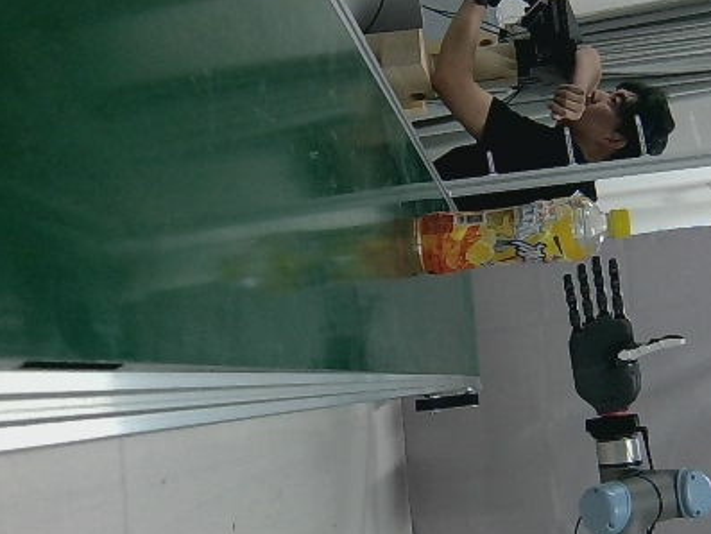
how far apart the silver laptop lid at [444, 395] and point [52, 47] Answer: Not in frame.
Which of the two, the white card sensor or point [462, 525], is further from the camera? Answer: No white card sensor in this image.
Do you have the person in sight? (yes/no) Answer: Yes.
